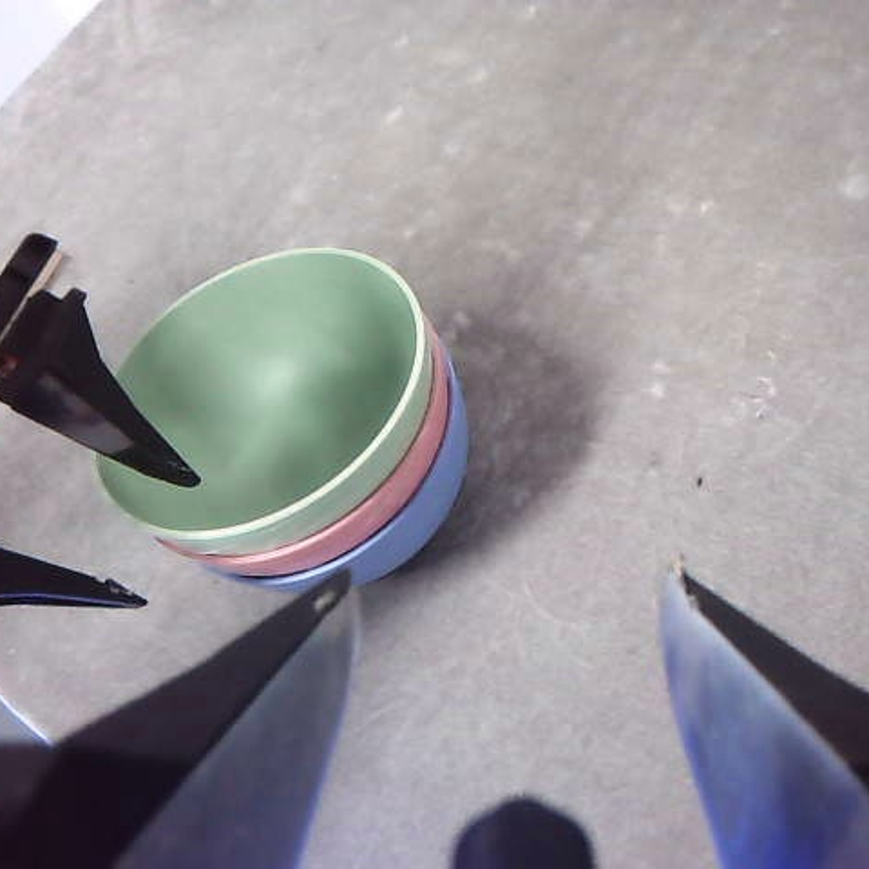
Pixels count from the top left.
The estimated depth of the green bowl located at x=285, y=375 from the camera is 41.4 cm.
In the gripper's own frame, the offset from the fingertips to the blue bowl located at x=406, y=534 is 4.3 cm to the left, 8.9 cm down and 18.4 cm forward.
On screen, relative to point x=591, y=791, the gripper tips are higher.
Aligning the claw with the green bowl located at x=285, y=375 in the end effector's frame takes 11.4 cm to the left and 5.1 cm down.
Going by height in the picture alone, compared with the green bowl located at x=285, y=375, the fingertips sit lower.
